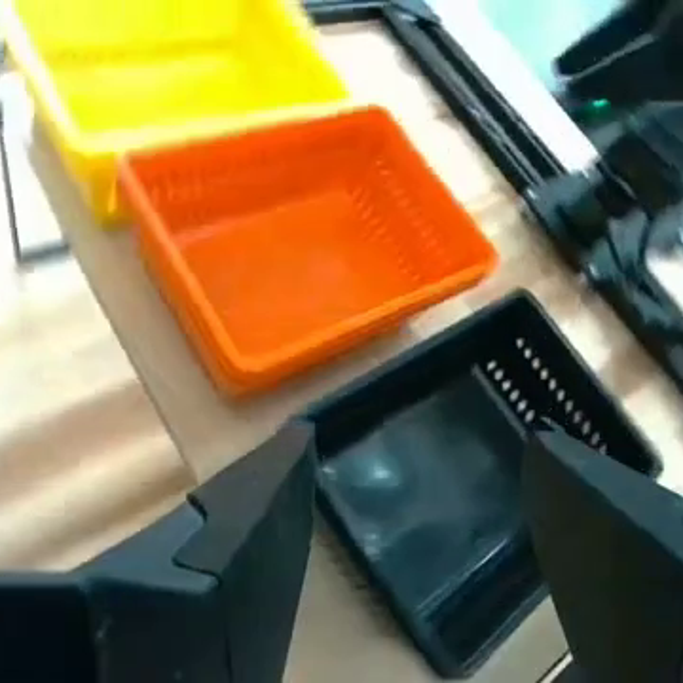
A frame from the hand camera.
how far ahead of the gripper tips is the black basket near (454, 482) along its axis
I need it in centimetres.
About 18.9 cm
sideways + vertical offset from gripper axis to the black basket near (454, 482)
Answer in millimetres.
Right: 33 mm / down: 126 mm
